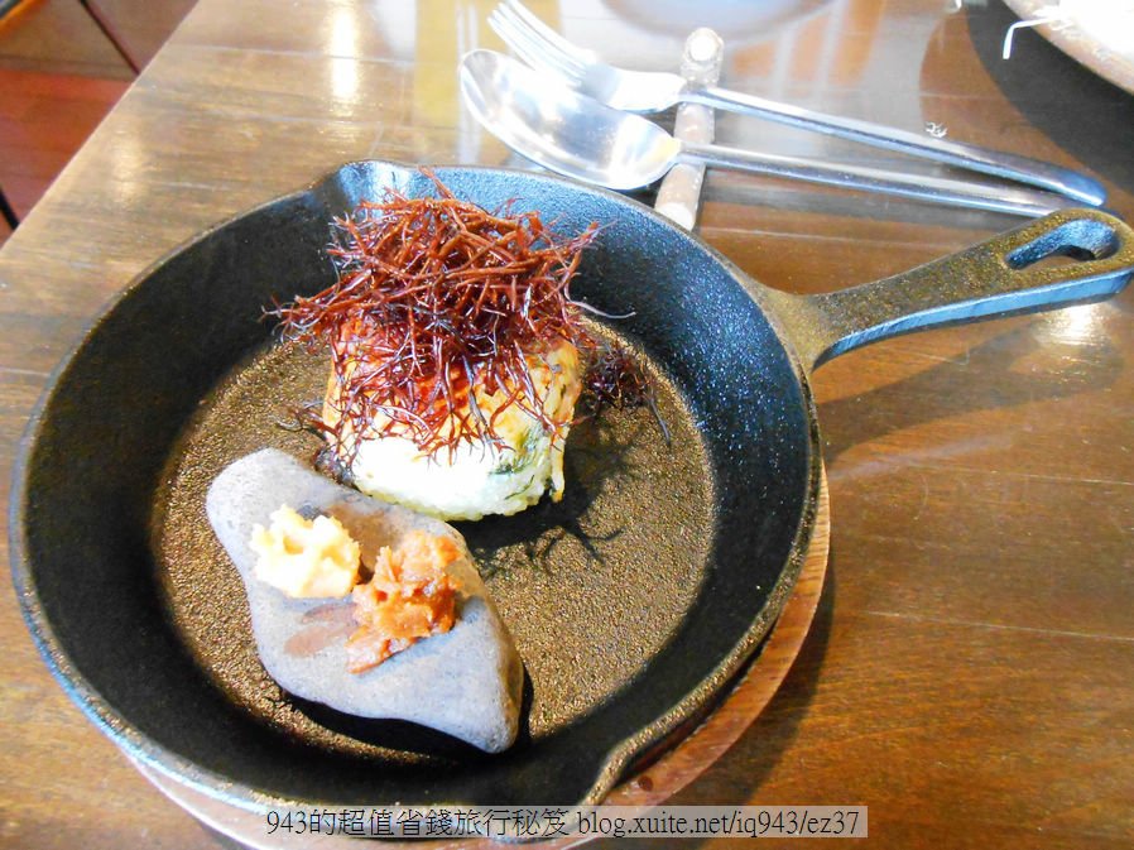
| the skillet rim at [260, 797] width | 14 cm. |
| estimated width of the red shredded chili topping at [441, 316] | 7 cm. |
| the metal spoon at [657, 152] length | 21 cm. |
